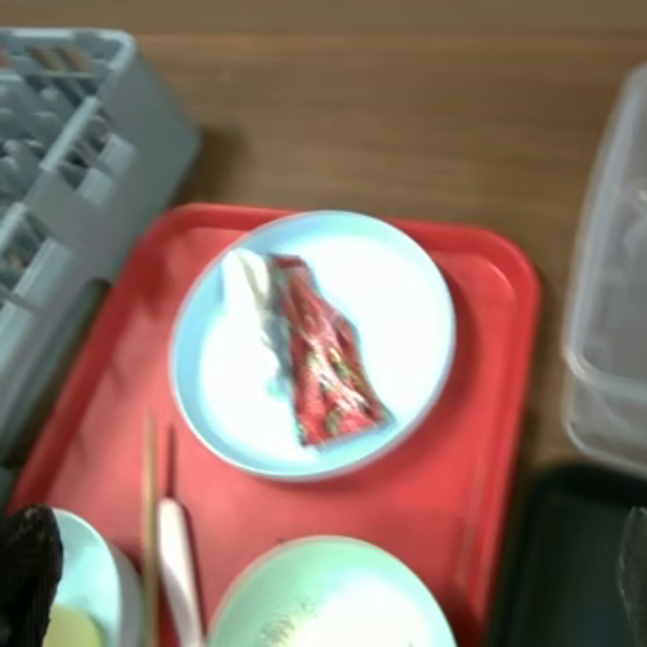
From the gripper's perspective, how far above or below its aim is the plate at x=327, y=593?
A) down: 17.6 centimetres B) up: 17.6 centimetres
A

sideways move needed to align with the plate at x=327, y=593?
Left: 0.7 centimetres

